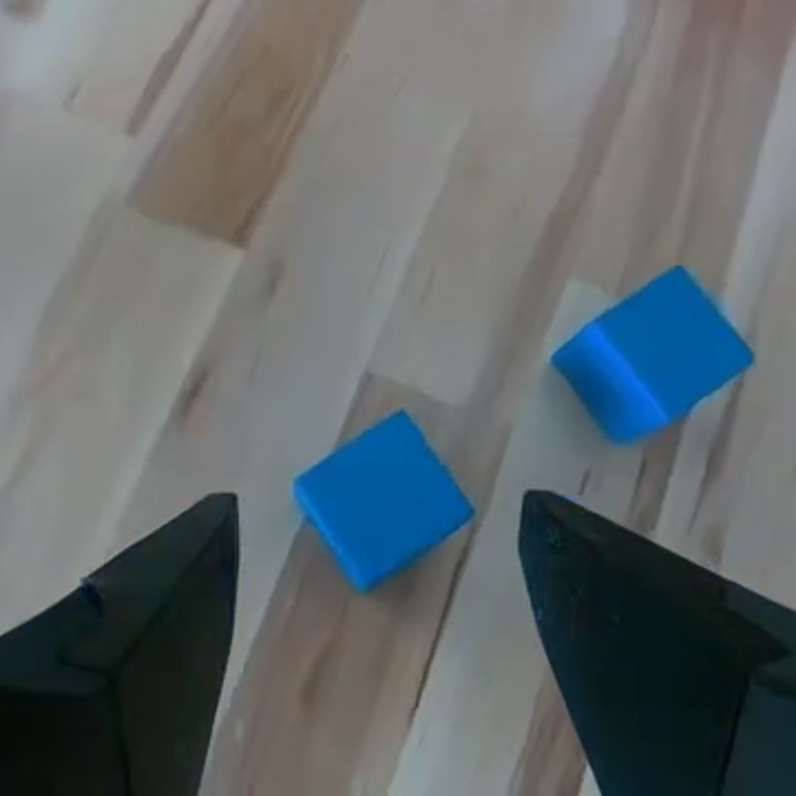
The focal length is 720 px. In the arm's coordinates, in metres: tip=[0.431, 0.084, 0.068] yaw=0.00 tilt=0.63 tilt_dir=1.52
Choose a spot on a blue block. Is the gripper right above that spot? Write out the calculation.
Blue block: at (385, 505)
Spot straight below the gripper: (363, 554)
Gap right in the image ≈ 0.006 m
Gap up in the image ≈ 0.011 m
Image right, in the arm's axes = (cos(yaw), sin(yaw)) = (cos(0.00), sin(0.00)) = (1.000, 0.000)
Image up, in the arm's axes = (-sin(yaw), cos(yaw)) = (0.000, 1.000)
Move = gap right × image right + gap up × image up = 0.006 × (1.000, 0.000) + 0.011 × (0.000, 1.000) = (0.006, 0.011) m
Goal = tip + move = (0.431, 0.084) + (0.006, 0.011) = (0.437, 0.095) m
Distance to move = √(0.006² + 0.011²) = 0.013 m
Lined up (within 0.02 m)? 0.013 < 0.02, so yes
